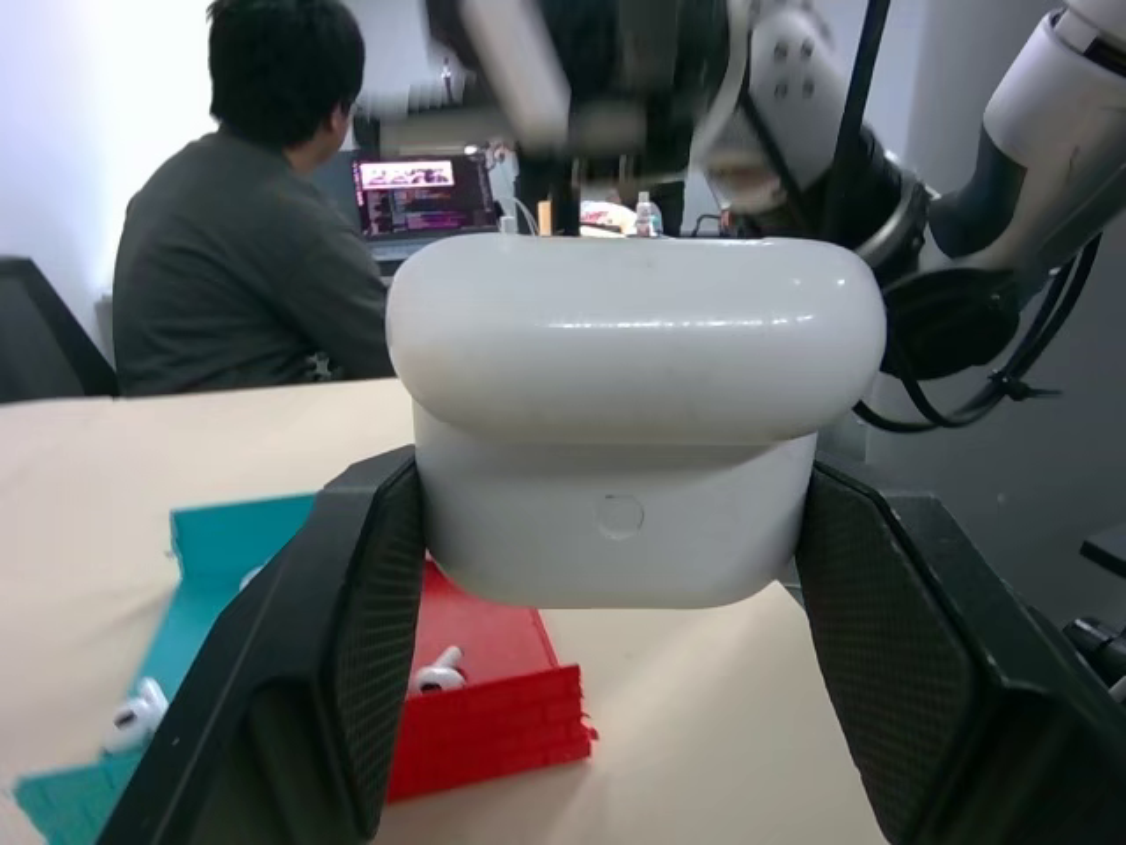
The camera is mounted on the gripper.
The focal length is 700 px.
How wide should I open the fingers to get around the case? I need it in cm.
5.0

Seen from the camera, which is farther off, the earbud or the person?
person

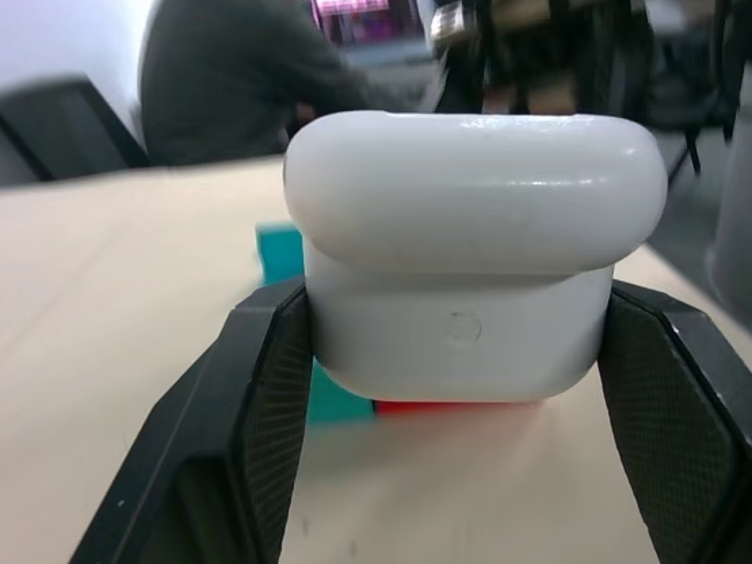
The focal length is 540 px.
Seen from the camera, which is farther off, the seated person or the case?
seated person

